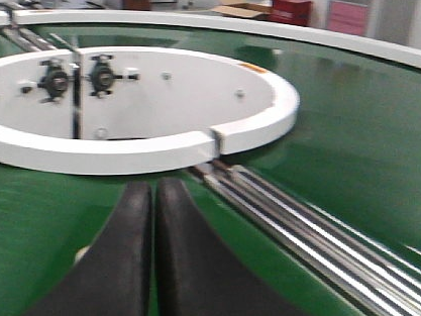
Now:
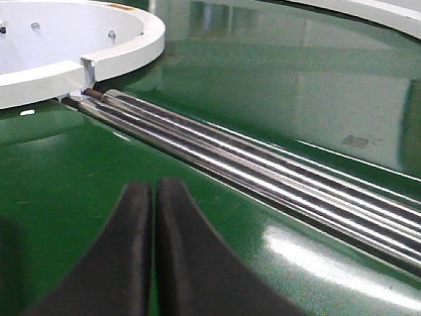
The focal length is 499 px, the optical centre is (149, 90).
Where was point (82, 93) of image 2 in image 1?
[208, 162]
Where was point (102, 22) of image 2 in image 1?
[232, 81]
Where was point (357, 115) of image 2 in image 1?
out of view
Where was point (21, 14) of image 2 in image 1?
[155, 64]
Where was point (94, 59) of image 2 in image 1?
[224, 131]
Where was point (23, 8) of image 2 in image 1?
[158, 58]
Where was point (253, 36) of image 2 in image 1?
[394, 116]
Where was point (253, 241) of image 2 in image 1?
out of view
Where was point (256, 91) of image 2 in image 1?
[395, 190]
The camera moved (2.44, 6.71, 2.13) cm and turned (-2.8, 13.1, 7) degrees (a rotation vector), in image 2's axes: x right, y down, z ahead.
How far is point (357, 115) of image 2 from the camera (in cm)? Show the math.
Same point in image 1: out of view, so can't triangulate
Depth ≈ 63.6 cm
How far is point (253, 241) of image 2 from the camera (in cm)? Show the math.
Same point in image 1: out of view, so can't triangulate
Depth ≈ 39.7 cm
